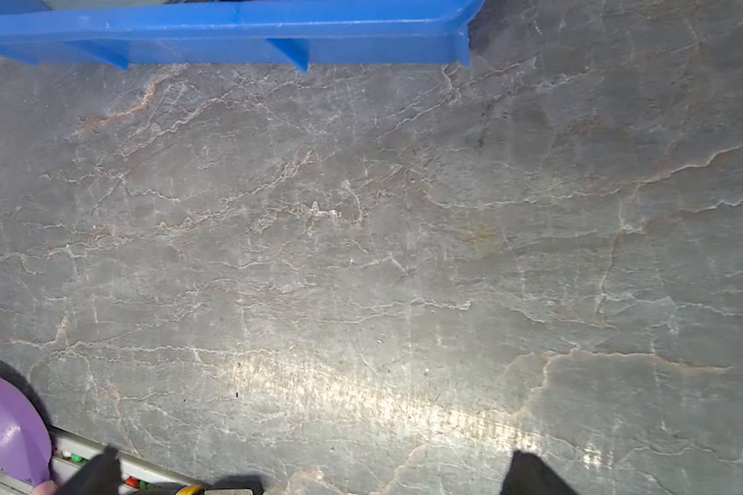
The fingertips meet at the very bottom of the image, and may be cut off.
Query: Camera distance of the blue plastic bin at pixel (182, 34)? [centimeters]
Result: ~22.9 cm
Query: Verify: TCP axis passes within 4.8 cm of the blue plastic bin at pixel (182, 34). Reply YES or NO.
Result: NO
